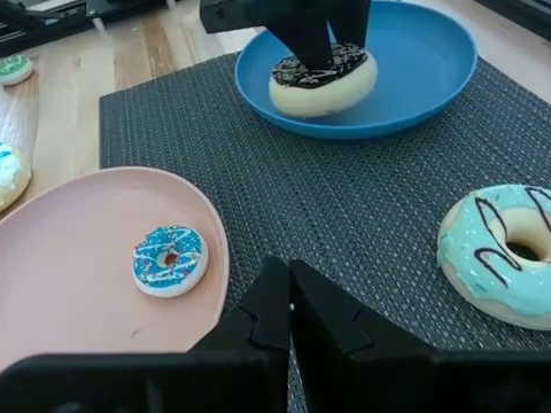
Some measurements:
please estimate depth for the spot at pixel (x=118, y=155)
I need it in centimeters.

33.5

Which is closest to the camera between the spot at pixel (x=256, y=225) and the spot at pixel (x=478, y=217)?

spot at pixel (x=478, y=217)

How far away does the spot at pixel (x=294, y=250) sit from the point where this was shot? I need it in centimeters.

24.6

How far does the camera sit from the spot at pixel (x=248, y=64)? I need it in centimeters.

35.3

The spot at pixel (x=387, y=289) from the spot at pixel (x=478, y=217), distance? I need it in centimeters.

6.3

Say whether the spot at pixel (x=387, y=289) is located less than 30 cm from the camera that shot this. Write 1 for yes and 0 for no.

1

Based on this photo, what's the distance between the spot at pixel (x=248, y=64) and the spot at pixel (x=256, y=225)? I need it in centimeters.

17.3

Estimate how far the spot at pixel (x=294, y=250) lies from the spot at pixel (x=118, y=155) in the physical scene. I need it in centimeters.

19.5

